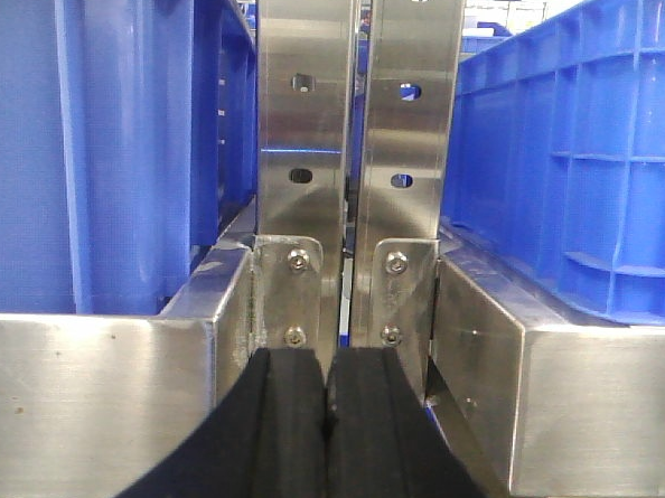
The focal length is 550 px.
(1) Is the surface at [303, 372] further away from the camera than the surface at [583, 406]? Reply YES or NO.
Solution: NO.
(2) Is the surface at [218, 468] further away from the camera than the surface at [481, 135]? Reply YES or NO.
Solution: NO.
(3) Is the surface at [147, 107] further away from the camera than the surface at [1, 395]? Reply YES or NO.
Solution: YES.
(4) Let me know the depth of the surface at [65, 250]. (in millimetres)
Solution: Around 237 mm.
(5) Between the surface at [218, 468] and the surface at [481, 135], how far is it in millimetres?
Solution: Around 458 mm.
